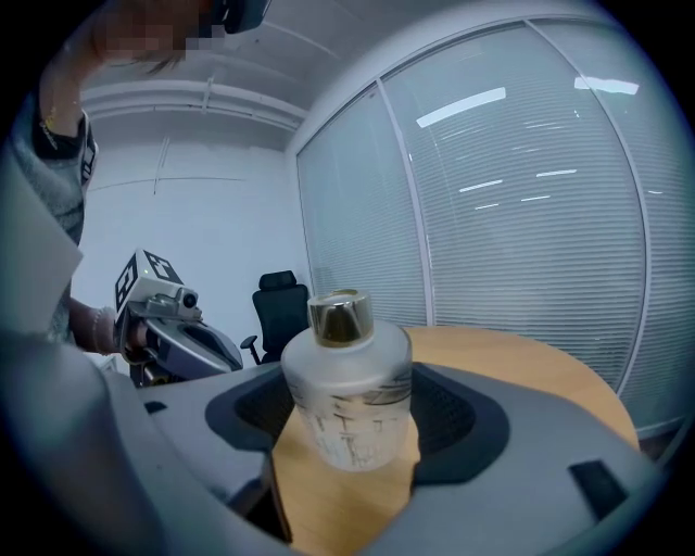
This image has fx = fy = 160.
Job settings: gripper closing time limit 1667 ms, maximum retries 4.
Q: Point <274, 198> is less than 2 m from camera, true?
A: Yes.
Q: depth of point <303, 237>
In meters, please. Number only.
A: 1.52
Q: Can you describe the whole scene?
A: A gripper holds a frosted glass bottle with a shiny gold cap above a round wooden table. On the left, a person is partly visible beside another handheld device with black-and-white markers. A black office chair, a white wall and glass panels with blinds are in the background.
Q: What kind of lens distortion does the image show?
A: Wide-angle fisheye distortion with dark corners
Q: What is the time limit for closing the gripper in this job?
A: The gripper closing time limit is 1667 ms.
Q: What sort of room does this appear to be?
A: It looks like an office or meeting room with white walls and a glass partition.
